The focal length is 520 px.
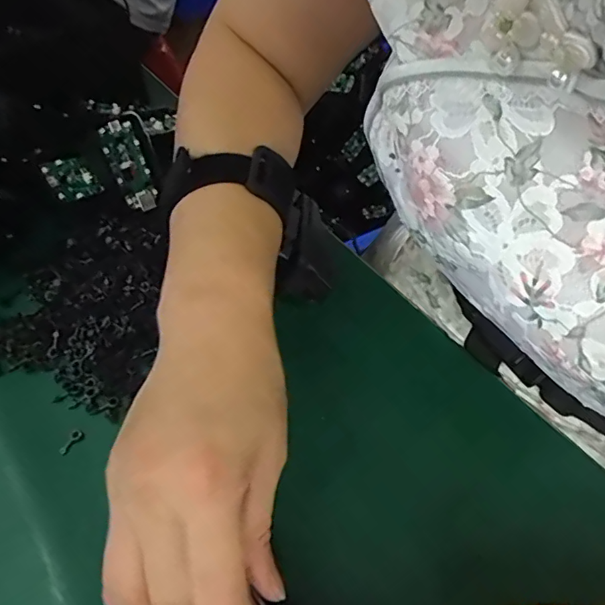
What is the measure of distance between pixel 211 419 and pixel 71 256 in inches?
8.96

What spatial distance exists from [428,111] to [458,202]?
37 mm

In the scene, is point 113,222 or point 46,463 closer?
point 46,463

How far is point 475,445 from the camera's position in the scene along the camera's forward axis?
29.6 cm

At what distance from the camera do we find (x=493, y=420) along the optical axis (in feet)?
0.985

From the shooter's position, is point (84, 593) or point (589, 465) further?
point (589, 465)

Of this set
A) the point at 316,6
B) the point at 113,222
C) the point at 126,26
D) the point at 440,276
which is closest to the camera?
the point at 316,6

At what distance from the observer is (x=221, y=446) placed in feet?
0.592

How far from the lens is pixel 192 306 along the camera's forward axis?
224mm

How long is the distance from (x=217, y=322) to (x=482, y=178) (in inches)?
4.72

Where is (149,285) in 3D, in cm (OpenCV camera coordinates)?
(-10.1, -1.1, 34.4)

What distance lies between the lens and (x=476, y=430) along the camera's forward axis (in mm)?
299

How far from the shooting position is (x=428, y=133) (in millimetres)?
203

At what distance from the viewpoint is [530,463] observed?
289 millimetres

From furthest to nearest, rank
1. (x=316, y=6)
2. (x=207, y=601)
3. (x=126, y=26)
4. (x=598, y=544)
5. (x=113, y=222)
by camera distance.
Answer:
(x=126, y=26) > (x=113, y=222) > (x=316, y=6) > (x=598, y=544) > (x=207, y=601)

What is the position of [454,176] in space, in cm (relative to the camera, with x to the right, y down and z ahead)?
(5.9, -4.9, 20.3)

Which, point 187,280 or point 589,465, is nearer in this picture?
point 187,280

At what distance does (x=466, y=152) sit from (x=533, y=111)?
0.027 metres

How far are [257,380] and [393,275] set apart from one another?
19.5 cm

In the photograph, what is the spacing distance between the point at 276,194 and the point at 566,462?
0.702 feet

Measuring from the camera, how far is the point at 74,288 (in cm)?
34.1

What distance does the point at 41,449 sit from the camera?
0.911 ft

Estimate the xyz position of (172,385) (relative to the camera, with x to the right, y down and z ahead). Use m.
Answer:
(-0.051, 0.032, 0.202)
